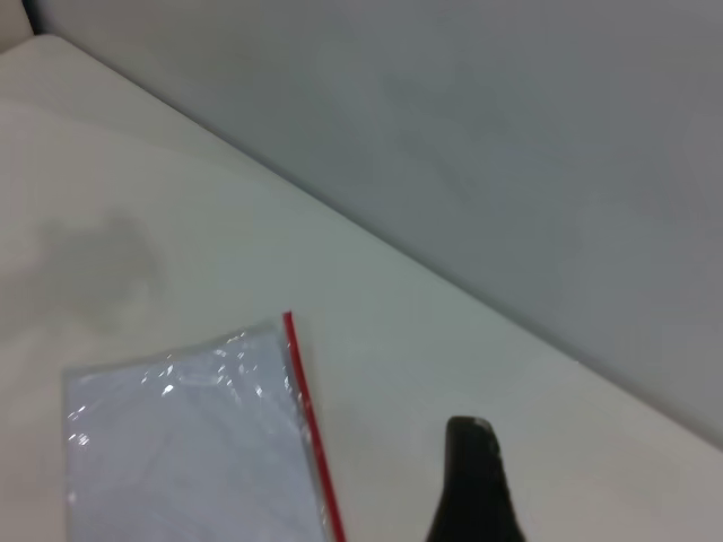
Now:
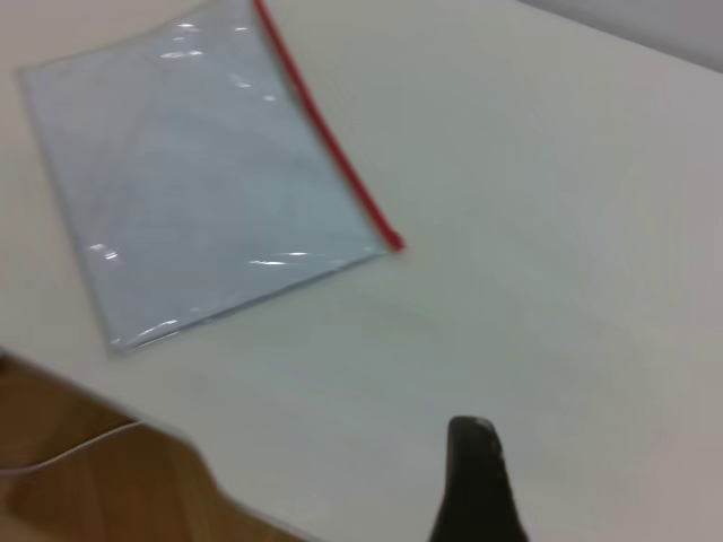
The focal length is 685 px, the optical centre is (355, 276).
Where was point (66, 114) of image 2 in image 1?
[99, 432]
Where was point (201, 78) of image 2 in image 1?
[230, 405]
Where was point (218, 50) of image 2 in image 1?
[253, 374]
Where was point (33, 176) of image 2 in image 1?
[52, 501]
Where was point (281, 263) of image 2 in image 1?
out of view
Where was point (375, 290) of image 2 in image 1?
out of view
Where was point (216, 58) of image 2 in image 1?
[249, 383]
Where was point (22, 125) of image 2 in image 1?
[57, 439]
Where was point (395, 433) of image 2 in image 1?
out of view
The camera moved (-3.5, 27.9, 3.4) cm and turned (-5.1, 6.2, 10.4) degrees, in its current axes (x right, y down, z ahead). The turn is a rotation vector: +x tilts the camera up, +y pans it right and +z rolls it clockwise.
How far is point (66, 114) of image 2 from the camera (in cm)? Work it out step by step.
Same point in image 1: (99, 432)
Lens distortion: small
Corrected for the turn = (99, 432) rotated by (5.1, -6.2, -10.4) degrees = (45, 426)
Shift in y = 426 − 114 = 312 px
Pixels from centre = 426 − 276 = 150 px
Depth = (focal length × move down − pixels from centre × move ahead) ÷ shift = (685 × 27.9 − 150 × 3.4) ÷ 312 = (19111.5 − 510) ÷ 312 = 18601.5 ÷ 312 = 59.6 cm
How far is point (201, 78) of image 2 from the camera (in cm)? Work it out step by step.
Same point in image 1: (230, 405)
Lens distortion: small
Corrected for the turn = (230, 405) rotated by (5.1, -6.2, -10.4) degrees = (175, 373)
Shift in y = 373 − 78 = 295 px
Pixels from centre = 373 − 276 = 97 px
Depth = (focal length × move down − pixels from centre × move ahead) ÷ shift = (685 × 27.9 − 97 × 3.4) ÷ 295 = (19111.5 − 329.8) ÷ 295 = 18781.7 ÷ 295 = 63.7 cm
